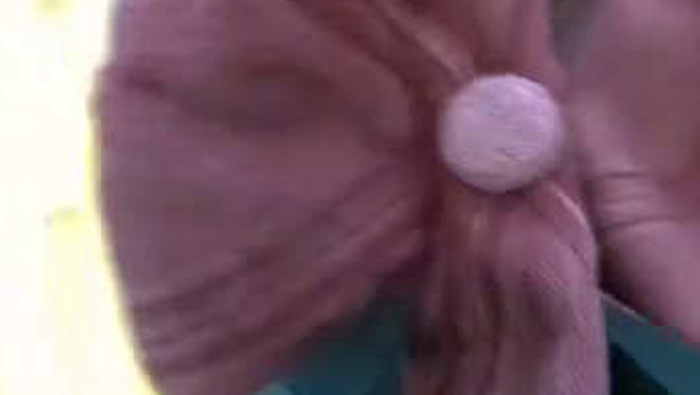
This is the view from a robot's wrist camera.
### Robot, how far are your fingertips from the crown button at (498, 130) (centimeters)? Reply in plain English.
The crown button at (498, 130) sits 3.8 centimeters from the gripper's fingertips.

